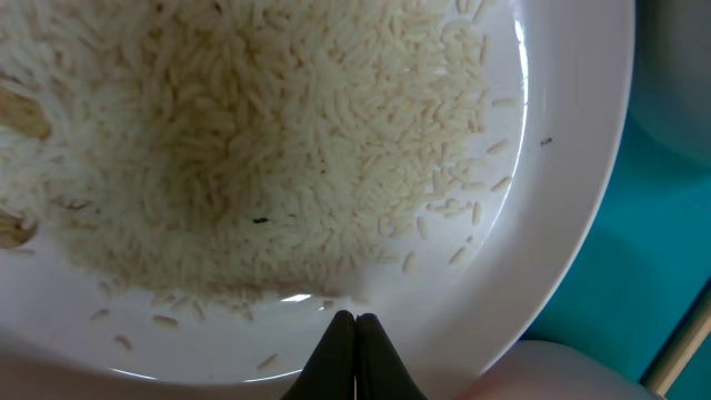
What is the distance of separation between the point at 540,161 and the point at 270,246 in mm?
77

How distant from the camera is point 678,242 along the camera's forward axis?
0.430 feet

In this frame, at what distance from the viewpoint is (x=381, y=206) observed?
97 mm

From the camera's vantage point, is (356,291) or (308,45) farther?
(356,291)

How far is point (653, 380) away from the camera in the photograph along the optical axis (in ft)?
0.490

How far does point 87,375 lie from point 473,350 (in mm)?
109

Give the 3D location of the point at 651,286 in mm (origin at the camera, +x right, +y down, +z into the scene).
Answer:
(112, 32, 135)

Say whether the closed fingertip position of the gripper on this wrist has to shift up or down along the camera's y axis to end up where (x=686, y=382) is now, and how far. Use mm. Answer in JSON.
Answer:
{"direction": "down", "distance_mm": 40}

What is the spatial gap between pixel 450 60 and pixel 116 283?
0.101 meters

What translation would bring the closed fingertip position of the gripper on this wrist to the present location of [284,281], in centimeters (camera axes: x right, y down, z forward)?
(-1.9, -1.1, 0.5)

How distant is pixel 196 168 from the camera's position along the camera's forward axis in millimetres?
80

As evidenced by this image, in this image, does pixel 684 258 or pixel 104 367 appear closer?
pixel 104 367

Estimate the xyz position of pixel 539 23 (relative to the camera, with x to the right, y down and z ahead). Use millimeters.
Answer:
(45, -43, 87)

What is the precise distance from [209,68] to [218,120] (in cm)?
1.0

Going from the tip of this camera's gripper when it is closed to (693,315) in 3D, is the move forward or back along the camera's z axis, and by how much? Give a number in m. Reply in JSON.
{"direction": "forward", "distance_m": 0.048}

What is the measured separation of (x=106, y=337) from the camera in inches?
3.79

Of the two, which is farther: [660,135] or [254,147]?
[660,135]

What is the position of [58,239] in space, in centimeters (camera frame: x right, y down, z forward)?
(-7.0, 0.9, 8.4)

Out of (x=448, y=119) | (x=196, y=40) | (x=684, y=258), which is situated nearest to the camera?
(x=196, y=40)

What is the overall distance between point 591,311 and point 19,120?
0.577 feet

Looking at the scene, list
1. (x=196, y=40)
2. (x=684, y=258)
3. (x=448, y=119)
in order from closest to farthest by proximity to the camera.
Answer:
(x=196, y=40)
(x=448, y=119)
(x=684, y=258)

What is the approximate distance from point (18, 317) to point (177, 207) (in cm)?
5.1

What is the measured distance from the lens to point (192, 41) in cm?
7.1

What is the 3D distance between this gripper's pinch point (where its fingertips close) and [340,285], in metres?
0.014

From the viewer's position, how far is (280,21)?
0.246ft

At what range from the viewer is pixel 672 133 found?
3.74 inches

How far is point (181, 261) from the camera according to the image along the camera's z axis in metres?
0.090
